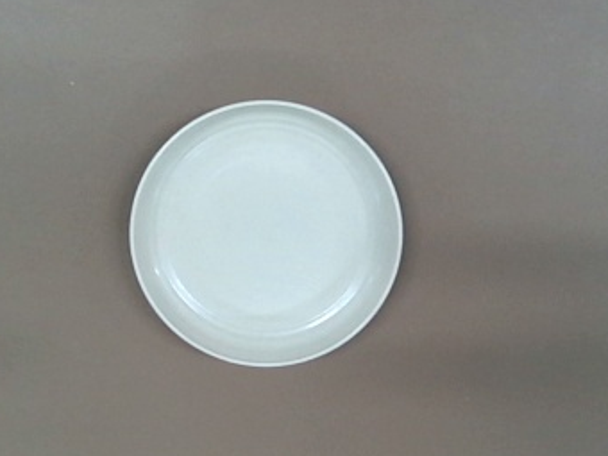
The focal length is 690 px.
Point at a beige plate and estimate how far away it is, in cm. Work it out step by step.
Pixel: (265, 231)
Opposite edges: (129, 234), (403, 234)
Apparent size = 403 - 129 = 274 px
True size ≈ 20.0 cm
Distance from the camera = focal length · true size / apparent size = 690 · 20.0 / 274 = 50.4 cm
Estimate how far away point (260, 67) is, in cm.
49.7
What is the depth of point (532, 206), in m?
0.529
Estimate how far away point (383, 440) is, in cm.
57.9
